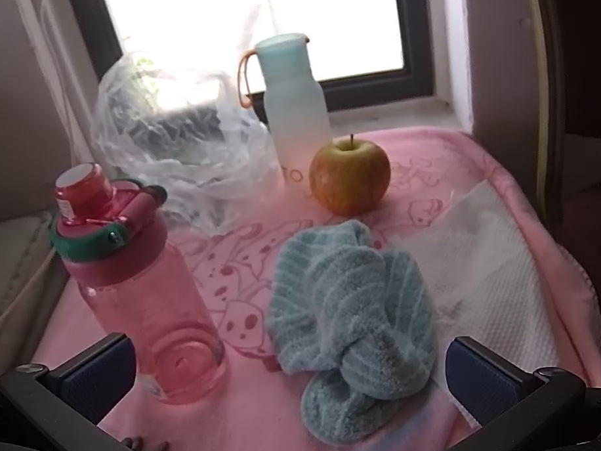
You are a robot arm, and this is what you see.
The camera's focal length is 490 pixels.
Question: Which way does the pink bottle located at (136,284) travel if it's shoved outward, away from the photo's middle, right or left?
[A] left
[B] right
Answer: A

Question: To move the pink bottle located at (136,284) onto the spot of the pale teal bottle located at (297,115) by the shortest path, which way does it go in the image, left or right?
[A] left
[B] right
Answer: B

